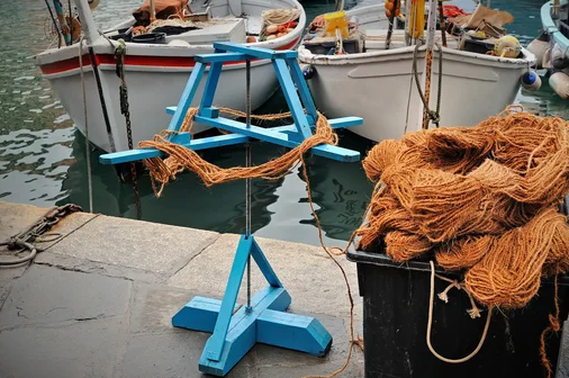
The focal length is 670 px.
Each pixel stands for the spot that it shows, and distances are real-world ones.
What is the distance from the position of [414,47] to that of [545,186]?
506cm

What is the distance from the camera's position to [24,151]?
9.48 metres

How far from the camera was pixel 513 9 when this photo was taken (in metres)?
20.0

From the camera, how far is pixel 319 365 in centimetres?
351

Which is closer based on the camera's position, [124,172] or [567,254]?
[567,254]

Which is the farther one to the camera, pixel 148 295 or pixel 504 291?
pixel 148 295

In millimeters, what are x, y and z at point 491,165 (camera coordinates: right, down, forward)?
(820, -91, 2625)

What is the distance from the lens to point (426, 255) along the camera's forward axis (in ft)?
8.21

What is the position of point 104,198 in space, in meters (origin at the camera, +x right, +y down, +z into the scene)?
(-2.18, 0.12, 8.09)

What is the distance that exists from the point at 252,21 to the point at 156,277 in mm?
9687

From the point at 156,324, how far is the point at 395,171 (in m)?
1.94

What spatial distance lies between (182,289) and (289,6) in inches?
366

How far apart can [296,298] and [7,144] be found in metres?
7.04

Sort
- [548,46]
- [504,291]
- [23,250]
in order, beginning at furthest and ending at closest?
[548,46] > [23,250] > [504,291]

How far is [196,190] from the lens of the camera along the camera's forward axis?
26.6 ft

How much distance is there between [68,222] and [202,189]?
111 inches

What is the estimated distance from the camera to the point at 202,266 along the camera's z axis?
460 centimetres

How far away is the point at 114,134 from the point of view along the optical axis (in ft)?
26.5

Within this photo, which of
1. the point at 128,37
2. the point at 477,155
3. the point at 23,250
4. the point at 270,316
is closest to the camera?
the point at 477,155

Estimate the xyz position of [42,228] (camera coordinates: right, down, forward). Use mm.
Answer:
(-1892, 311, 5227)

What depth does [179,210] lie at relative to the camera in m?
7.64

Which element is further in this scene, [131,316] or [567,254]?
[131,316]

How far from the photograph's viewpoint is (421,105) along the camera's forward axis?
26.9ft
